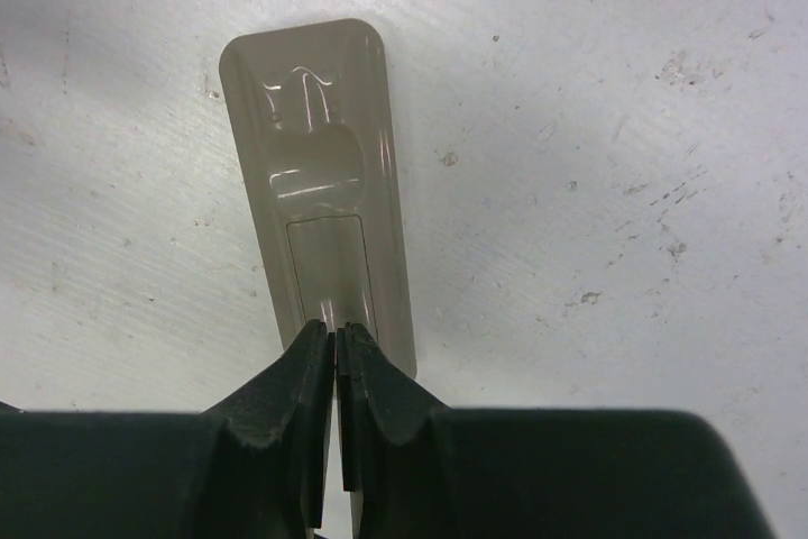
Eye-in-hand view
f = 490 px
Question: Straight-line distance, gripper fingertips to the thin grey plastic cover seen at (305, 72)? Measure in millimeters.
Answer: approximately 75 mm

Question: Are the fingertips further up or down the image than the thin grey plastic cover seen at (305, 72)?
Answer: down

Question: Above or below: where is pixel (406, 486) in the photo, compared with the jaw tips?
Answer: below

